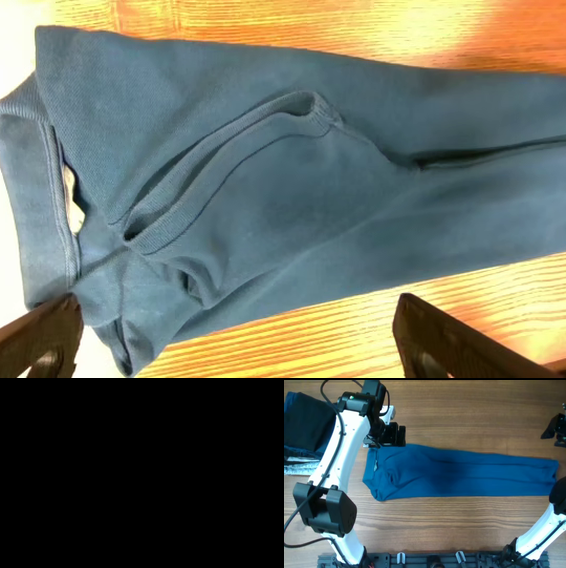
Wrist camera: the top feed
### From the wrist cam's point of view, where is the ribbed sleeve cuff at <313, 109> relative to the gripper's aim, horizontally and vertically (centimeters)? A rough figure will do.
right 5 / up 2

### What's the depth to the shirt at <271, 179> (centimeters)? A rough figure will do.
25

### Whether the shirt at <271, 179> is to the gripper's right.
yes

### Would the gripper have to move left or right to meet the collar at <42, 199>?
left

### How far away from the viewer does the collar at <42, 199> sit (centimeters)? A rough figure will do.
22

